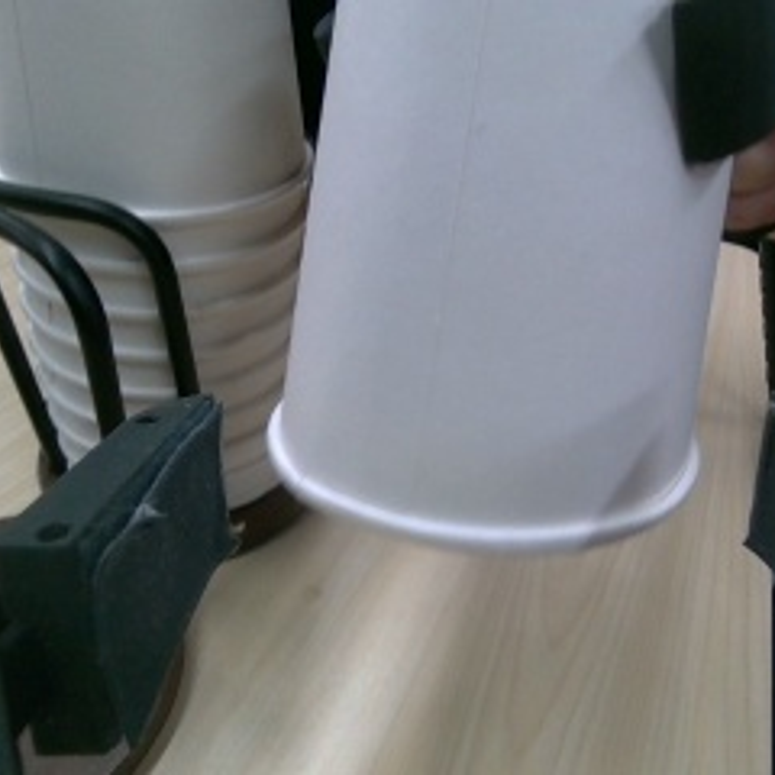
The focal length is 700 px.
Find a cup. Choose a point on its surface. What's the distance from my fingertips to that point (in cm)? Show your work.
Where the fingertips would meet: pixel (483, 434), depth ~ 11.4 cm
Cup: pixel (482, 424), depth ~ 10.3 cm
Forward = object depth - fingertip depth = 10.3 - 11.4 = -1.1 cm
Right of the fingertips ~ -0.1 cm
Down from the fingertips ~ -0.2 cm
Straight-line distance = sqrt(forward**2 + right**2 + down**2) = sqrt((-1.1)**2 + (-0.1)**2 + (-0.2)**2) = 1.1 cm
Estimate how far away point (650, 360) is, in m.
0.106
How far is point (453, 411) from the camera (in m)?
0.103
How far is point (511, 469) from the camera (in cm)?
10.4
